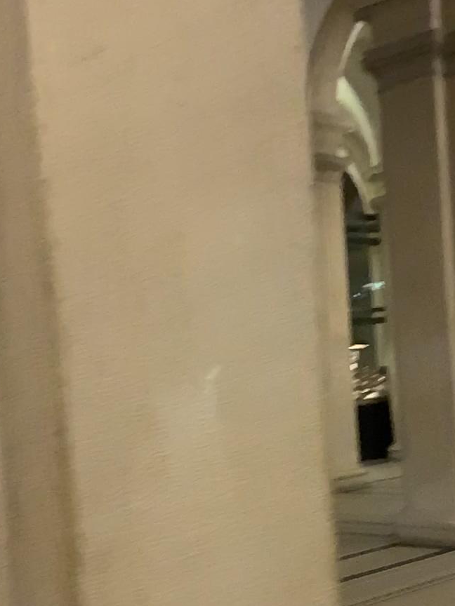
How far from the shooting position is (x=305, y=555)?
5.86 ft

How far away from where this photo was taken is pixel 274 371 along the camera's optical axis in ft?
5.81

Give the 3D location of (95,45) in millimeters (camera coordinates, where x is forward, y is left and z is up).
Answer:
(1584, 178, 349)

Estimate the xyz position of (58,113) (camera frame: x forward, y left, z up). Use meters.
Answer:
(1.53, 0.22, 0.25)

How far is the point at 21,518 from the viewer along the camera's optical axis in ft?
5.13

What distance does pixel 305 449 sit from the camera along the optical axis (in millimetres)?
1816

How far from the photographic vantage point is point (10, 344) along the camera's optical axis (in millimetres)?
1569

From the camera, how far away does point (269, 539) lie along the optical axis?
1.74 meters

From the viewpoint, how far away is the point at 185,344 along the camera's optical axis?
5.40ft

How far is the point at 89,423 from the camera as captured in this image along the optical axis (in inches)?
59.8

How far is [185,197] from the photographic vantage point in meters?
1.67
